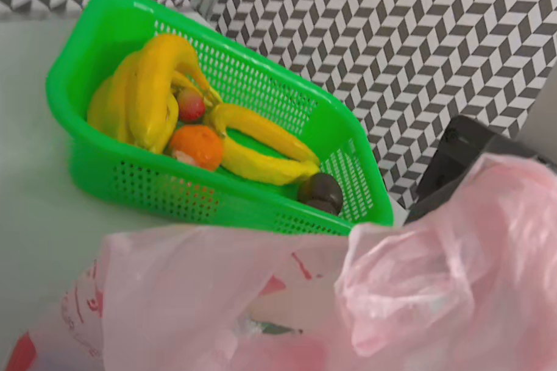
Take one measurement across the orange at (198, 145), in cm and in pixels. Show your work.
Real size ≈ 5.8 cm
Edges: (172, 137), (222, 153)
Size in the image = √((222 - 172)² + (153 - 137)²) = 52 px
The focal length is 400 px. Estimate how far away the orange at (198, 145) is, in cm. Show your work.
Distance = focal length · real size / size in the image = 400 · 5.8 / 52 = 44.6 cm
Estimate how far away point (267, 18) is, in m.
0.795
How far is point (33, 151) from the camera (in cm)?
39.1
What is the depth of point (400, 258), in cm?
11.2
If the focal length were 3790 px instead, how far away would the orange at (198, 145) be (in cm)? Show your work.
Distance = focal length · real size / size in the image = 3790 · 5.8 / 52 = 422.7 cm
